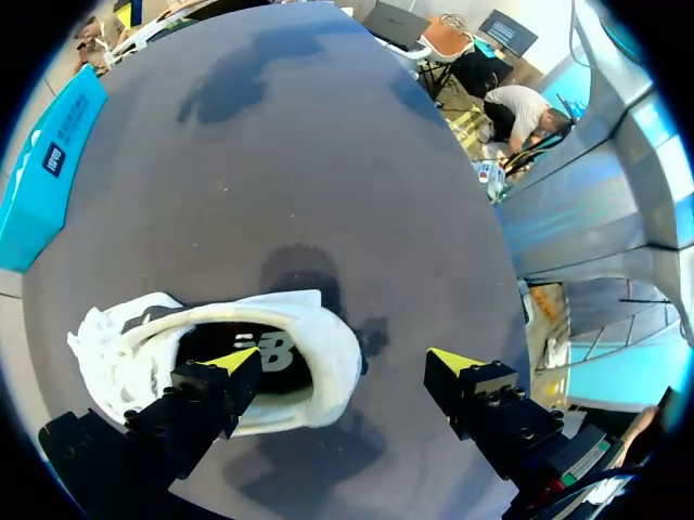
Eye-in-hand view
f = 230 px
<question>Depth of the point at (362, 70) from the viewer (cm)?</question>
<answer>About 27.3 centimeters.</answer>
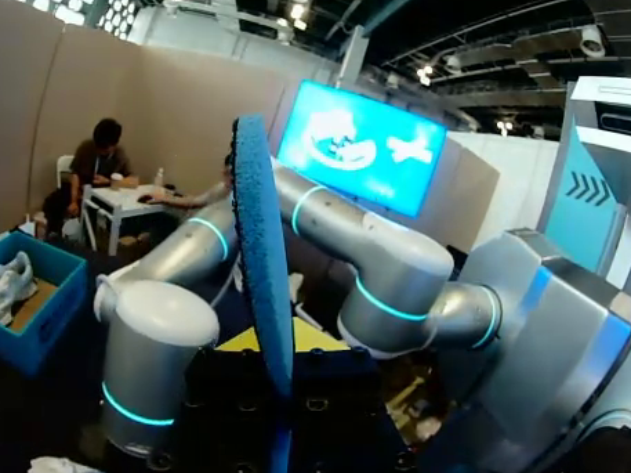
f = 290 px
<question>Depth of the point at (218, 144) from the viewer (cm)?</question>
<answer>About 211.3 centimeters.</answer>
